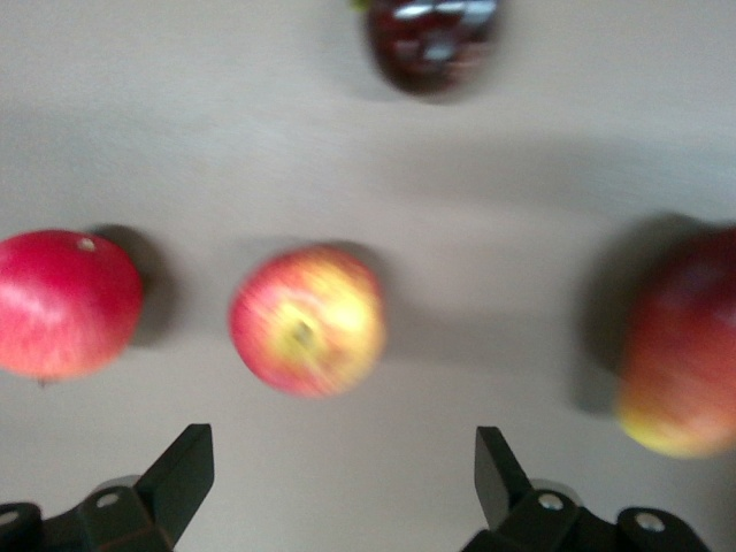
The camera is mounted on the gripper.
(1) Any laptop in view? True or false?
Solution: false
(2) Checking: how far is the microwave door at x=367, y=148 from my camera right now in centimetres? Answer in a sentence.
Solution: I don't see any microwave door in this image.
(3) Which is the far one, the spot at pixel x=466, y=148 or the apple at x=307, y=321? Tell me briefly.
Solution: the spot at pixel x=466, y=148
